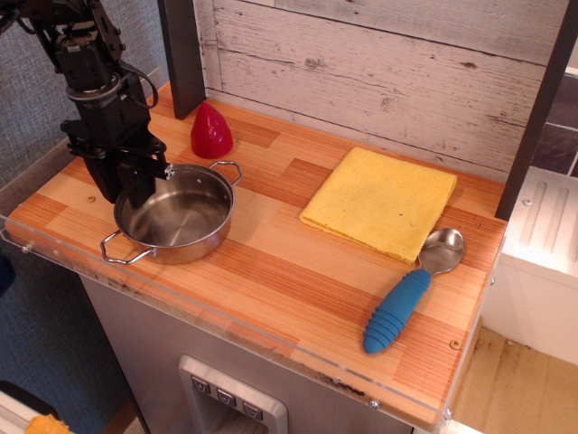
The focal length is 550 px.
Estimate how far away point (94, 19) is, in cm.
36.6
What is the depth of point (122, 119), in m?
0.42
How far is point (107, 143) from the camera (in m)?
0.43
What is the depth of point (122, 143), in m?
0.43
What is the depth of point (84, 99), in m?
0.39
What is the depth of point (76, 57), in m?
0.38
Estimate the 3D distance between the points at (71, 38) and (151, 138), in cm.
8.9
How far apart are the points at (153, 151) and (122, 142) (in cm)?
3.0
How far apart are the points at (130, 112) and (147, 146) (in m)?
0.03
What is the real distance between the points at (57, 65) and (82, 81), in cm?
2.1
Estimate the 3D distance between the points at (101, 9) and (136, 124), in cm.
9.3
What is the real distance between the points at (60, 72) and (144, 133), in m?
0.07
